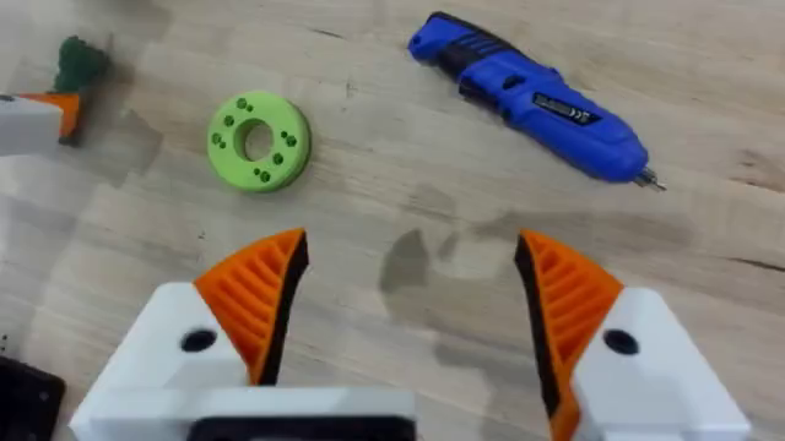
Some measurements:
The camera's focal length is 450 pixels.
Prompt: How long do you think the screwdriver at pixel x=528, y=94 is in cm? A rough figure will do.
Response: 22 centimetres.

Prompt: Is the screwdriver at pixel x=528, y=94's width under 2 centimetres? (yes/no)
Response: No.

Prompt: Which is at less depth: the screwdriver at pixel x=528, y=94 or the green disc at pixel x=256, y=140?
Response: The screwdriver.

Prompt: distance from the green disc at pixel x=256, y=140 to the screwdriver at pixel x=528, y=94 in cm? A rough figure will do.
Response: 23 centimetres.

